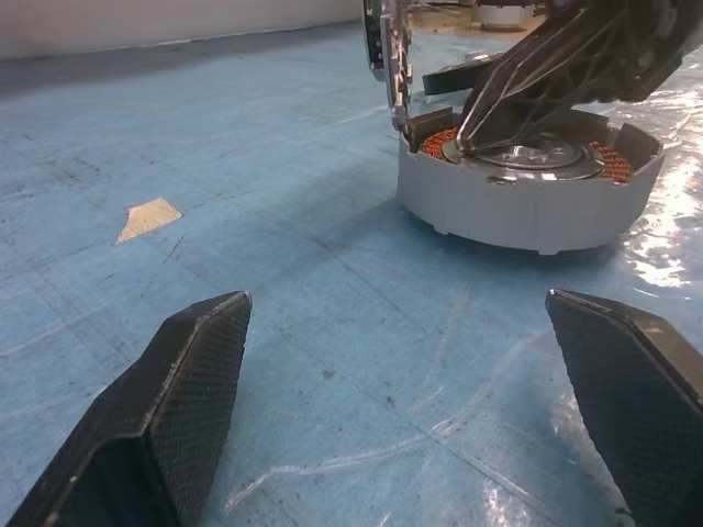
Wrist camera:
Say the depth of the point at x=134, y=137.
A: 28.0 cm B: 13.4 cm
A: 28.0 cm
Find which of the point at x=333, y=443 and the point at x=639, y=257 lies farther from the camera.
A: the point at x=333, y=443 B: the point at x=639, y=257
B: the point at x=639, y=257
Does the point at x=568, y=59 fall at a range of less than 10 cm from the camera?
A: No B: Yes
A: No
